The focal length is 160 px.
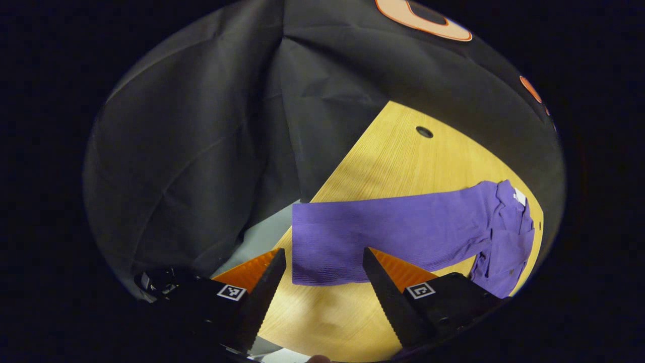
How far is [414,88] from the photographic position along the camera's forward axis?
40.2cm

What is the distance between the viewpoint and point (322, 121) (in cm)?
70.0

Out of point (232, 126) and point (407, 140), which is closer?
point (407, 140)

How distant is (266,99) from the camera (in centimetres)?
56.5

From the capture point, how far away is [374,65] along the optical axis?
405 mm

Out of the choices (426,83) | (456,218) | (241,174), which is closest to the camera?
(456,218)

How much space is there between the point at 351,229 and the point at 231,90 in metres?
0.55

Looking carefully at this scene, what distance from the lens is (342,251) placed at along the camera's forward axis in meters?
0.20

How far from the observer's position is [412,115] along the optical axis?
454mm

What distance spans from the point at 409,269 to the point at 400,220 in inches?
5.89

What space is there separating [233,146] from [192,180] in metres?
0.20

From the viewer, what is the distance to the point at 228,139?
46.5cm

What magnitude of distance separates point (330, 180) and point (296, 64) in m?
0.61

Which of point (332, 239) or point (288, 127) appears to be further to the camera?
point (288, 127)

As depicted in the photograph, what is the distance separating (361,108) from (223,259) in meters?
1.12

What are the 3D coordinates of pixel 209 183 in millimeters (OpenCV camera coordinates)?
(-395, 0, 467)

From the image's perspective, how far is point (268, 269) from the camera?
10.1cm

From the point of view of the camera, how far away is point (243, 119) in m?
0.48

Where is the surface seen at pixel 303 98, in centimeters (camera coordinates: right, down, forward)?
(-8.5, -42.7, 61.8)

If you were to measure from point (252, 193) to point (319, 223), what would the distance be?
62.1 centimetres

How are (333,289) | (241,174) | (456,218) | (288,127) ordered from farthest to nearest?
(288,127)
(241,174)
(456,218)
(333,289)

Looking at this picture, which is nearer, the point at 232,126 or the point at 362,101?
the point at 232,126

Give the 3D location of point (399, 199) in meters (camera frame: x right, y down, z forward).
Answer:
(0.131, 0.030, 0.252)
